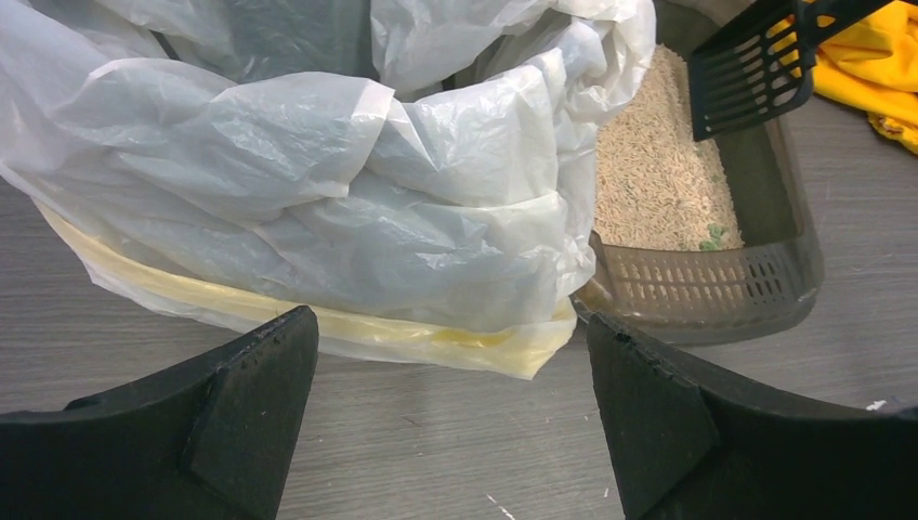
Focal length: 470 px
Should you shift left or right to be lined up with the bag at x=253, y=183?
Left
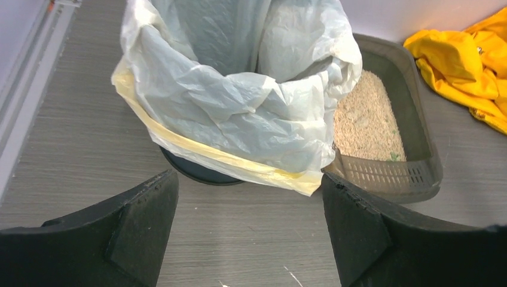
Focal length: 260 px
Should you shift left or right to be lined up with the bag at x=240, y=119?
Left
